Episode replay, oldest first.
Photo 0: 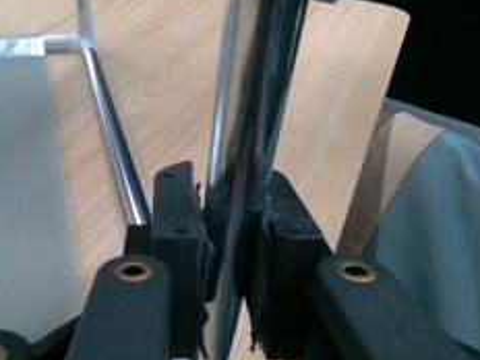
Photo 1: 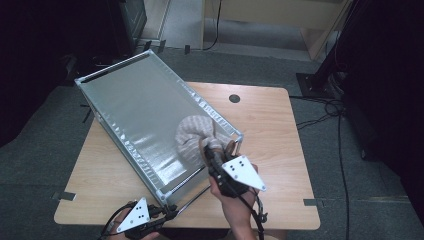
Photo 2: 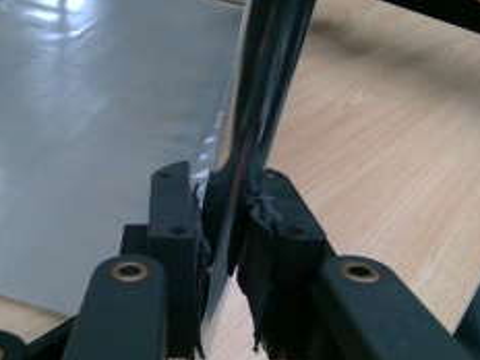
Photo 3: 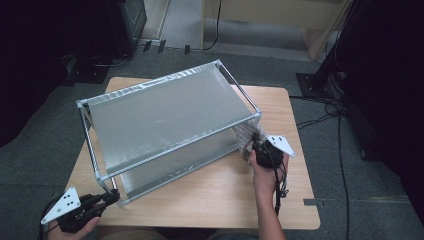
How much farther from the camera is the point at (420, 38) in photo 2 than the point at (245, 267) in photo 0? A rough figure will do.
453 millimetres.
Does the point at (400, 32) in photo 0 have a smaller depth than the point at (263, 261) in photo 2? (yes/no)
No.
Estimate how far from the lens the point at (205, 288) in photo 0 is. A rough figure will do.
91 millimetres.
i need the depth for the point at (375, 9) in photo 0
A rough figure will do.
467 millimetres.
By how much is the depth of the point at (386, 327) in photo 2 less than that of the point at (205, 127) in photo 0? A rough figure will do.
188 millimetres.
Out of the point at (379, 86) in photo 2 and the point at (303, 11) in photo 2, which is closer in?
The point at (303, 11) in photo 2.
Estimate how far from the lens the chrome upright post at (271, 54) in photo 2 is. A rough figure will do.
76 millimetres.
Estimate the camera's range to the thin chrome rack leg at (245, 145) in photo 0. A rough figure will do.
77 millimetres.
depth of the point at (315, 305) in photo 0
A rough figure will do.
77 millimetres.
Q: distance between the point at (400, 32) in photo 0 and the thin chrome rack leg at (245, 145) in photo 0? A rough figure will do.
389 millimetres.
